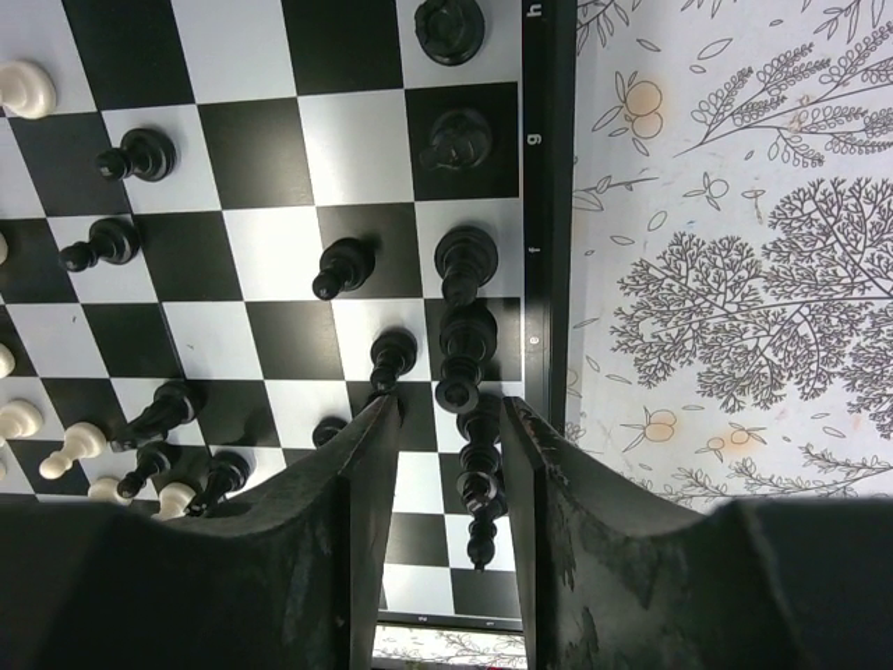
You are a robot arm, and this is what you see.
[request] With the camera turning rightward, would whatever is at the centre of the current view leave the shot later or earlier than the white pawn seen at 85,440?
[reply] Later.
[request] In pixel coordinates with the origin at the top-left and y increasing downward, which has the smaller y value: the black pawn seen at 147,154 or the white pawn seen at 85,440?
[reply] The black pawn.
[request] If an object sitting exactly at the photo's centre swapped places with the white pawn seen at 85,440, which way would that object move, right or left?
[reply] Left.
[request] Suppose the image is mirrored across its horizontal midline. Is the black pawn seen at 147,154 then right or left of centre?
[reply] Left.
